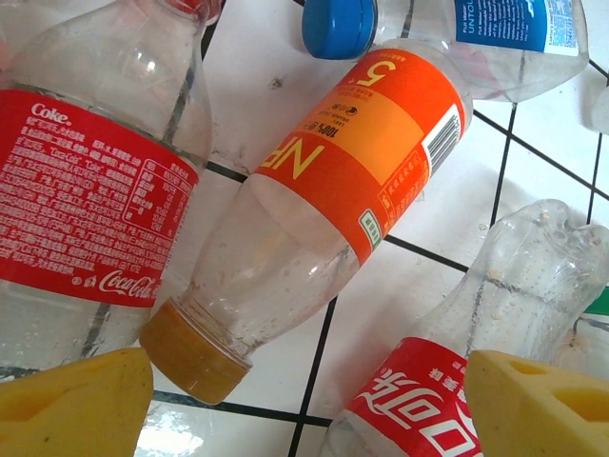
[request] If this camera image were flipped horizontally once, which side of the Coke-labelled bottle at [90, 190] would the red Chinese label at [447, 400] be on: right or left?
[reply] left
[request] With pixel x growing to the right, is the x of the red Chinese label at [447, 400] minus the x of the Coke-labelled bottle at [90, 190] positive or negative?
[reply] positive
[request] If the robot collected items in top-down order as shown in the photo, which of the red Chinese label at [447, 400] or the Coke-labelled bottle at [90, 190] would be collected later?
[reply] the red Chinese label
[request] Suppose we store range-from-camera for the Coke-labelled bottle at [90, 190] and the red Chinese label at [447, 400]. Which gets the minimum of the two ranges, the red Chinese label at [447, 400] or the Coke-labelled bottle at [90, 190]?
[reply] the Coke-labelled bottle
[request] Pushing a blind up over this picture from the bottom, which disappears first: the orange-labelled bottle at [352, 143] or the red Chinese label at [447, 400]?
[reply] the red Chinese label
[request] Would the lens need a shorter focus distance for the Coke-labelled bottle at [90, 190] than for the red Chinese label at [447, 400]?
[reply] yes
